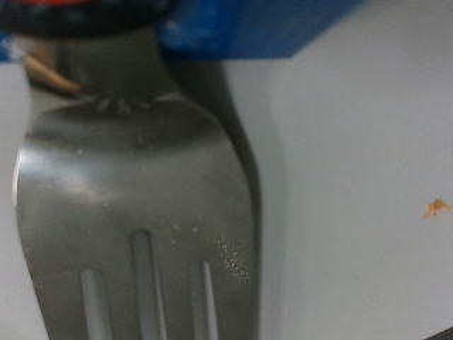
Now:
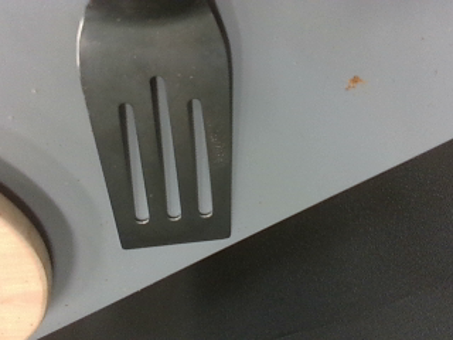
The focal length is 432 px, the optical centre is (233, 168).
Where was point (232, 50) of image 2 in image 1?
[259, 187]
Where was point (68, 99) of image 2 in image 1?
[4, 262]
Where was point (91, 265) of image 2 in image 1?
out of view
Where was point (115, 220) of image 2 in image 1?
out of view
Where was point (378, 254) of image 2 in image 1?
out of view
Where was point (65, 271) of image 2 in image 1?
out of view
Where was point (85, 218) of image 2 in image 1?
out of view
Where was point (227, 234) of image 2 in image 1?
out of view
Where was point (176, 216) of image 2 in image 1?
out of view
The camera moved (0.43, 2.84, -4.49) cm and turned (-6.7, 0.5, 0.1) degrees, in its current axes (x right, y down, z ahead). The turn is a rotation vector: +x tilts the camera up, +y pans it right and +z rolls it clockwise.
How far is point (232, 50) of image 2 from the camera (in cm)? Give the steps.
Match in image 1: (259, 187)
Lens distortion: small
Corrected for the turn = (259, 187) rotated by (6.7, -0.5, -0.1) degrees = (255, 136)
Shift in y = 136 - 50 = 86 px
Pixels from centre = 136 - 168 = -32 px
Depth = (focal length * move down - pixels from centre * move ahead) / shift = (432 * 2.84 - (-32) * (-4.49)) / 86 = (1226.88 - 143.68) / 86 = 1083.2 / 86 = 12.6 cm
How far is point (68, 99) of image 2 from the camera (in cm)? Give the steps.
Match in image 1: (4, 262)
Lens distortion: small
Corrected for the turn = (4, 262) rotated by (6.7, -0.5, -0.1) degrees = (4, 211)
Shift in y = 211 - 99 = 112 px
Pixels from centre = 211 - 168 = 43 px
Depth = (focal length * move down - pixels from centre * move ahead) / shift = (432 * 2.84 - 43 * (-4.49)) / 112 = (1226.88 - (-193.07)) / 112 = 1419.95 / 112 = 12.7 cm
